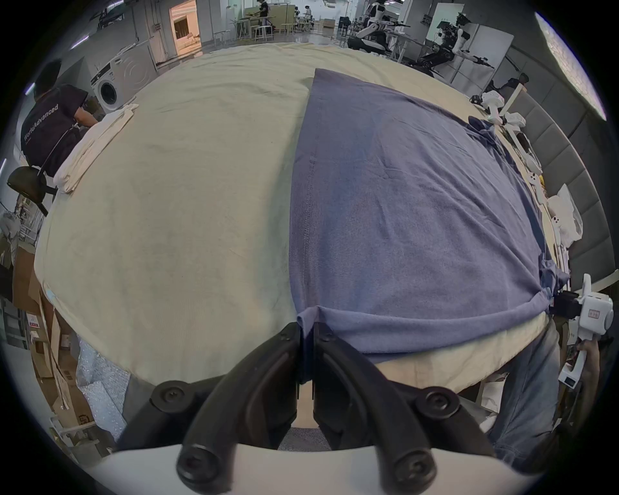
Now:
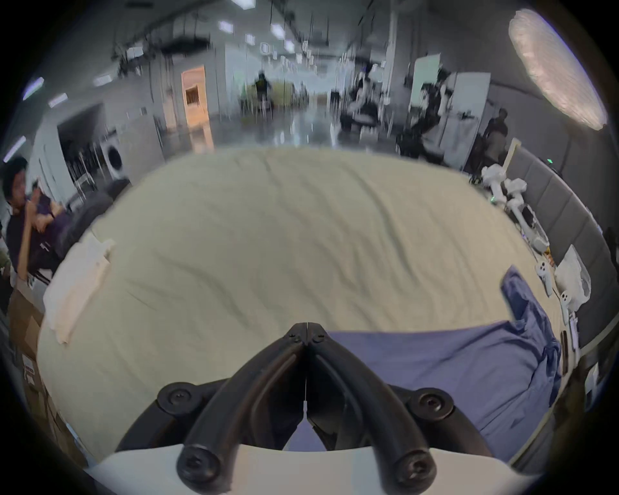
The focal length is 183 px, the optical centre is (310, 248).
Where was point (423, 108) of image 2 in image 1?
[437, 43]
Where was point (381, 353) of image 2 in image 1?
[376, 111]
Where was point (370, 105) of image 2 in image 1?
[382, 32]
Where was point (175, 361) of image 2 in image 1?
[202, 115]
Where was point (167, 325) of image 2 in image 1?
[198, 104]
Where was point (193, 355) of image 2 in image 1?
[221, 108]
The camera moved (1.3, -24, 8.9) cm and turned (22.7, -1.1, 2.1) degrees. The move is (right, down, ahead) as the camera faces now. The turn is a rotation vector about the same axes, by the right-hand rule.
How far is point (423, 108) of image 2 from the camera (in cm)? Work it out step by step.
In image 1: (437, 43)
Lens distortion: too large to triangulate
Estimated depth: about 172.9 cm
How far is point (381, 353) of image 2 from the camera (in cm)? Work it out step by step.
In image 1: (376, 111)
Lens distortion: too large to triangulate
Estimated depth: about 18.6 cm
